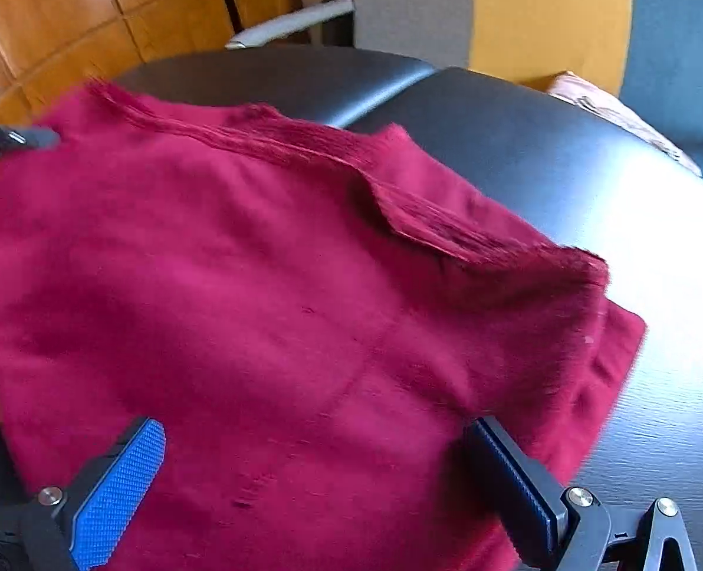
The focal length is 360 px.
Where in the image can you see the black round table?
[669, 263]

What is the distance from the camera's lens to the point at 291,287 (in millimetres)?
142

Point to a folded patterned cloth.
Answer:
(610, 115)

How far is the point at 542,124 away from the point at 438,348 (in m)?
0.269

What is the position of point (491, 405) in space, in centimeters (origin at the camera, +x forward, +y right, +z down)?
(11.1, 4.8, 3.9)

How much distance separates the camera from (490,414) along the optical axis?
0.109 m

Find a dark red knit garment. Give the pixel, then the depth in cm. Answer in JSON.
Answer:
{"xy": [268, 310], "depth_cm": 13.3}

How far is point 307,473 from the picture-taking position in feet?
0.324

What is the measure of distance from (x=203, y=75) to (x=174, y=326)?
0.521 m

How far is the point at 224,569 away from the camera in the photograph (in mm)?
77

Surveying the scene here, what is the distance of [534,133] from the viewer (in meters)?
0.267

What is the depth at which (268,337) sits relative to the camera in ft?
0.409

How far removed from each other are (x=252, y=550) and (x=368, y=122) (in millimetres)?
305

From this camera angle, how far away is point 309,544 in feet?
0.273

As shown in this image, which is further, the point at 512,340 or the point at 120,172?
the point at 120,172

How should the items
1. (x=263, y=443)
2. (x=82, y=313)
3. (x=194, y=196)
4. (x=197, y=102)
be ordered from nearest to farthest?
(x=263, y=443) → (x=82, y=313) → (x=194, y=196) → (x=197, y=102)

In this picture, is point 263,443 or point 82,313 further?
point 82,313

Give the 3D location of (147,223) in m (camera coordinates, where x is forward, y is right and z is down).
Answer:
(0.160, -0.101, -0.033)

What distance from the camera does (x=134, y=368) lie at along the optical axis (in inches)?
4.56

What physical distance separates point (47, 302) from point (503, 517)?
0.206 metres
